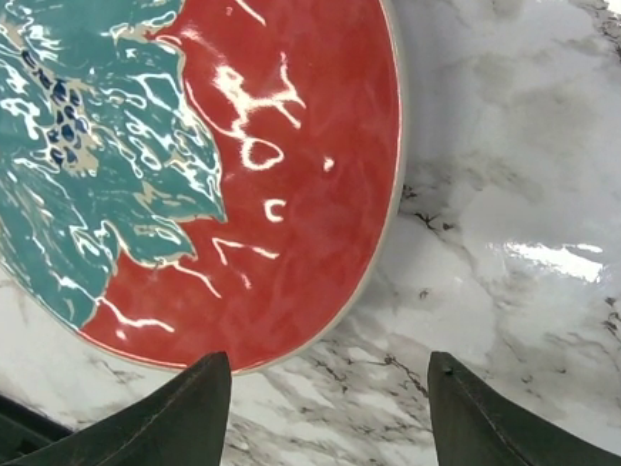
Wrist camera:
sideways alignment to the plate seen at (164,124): 0.067 m left
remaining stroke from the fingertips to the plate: 0.113 m
